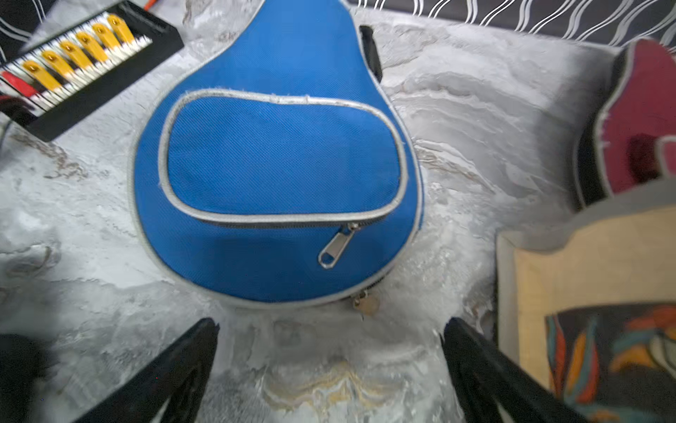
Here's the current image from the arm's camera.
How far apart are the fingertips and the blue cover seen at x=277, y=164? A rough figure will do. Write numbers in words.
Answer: Nine centimetres.
